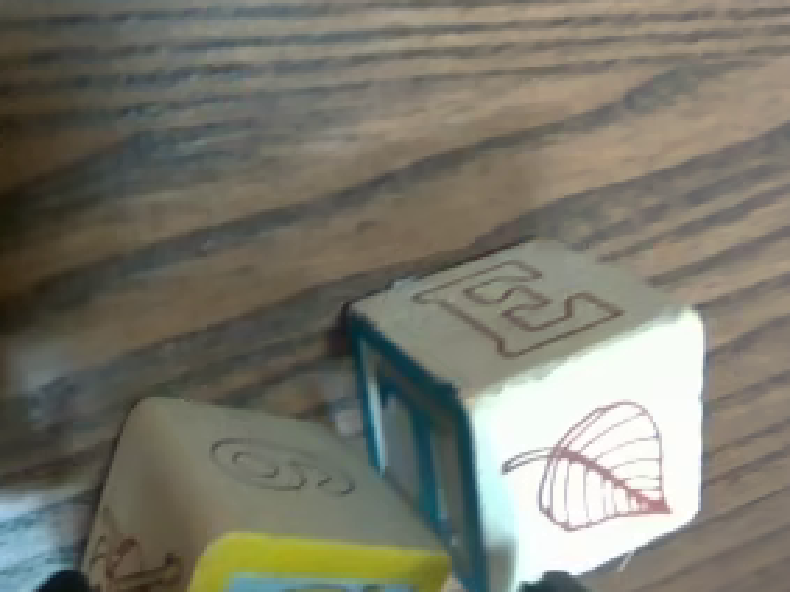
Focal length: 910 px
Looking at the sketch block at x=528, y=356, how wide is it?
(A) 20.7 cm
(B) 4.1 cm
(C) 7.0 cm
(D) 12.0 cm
B
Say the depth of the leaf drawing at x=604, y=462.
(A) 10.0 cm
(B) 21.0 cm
A
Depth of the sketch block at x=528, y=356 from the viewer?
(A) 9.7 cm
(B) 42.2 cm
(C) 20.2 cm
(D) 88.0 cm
A
